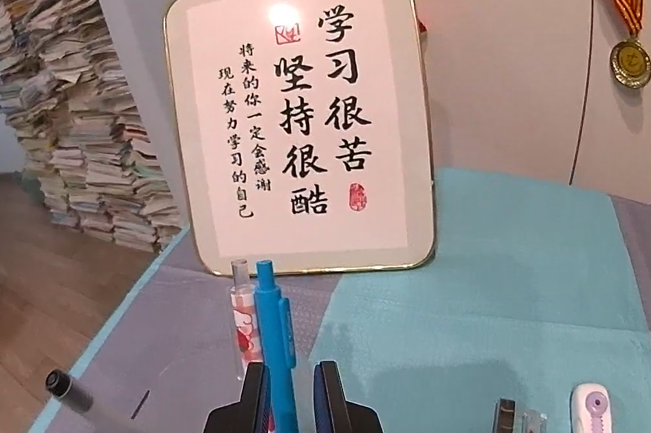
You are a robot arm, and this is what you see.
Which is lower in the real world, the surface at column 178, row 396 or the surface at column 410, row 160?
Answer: The surface at column 178, row 396.
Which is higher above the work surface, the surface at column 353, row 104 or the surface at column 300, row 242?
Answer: The surface at column 353, row 104.
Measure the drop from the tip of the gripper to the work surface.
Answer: 10.8 centimeters.
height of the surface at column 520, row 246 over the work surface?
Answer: 0.0 centimeters.
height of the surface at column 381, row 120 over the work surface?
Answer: 10.3 centimeters.
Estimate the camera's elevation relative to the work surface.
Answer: 22.3 centimeters.
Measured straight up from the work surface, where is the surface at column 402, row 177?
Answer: 6.6 centimeters.
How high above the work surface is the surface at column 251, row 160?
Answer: 8.5 centimeters.
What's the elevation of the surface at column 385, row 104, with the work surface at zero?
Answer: 11.4 centimeters.
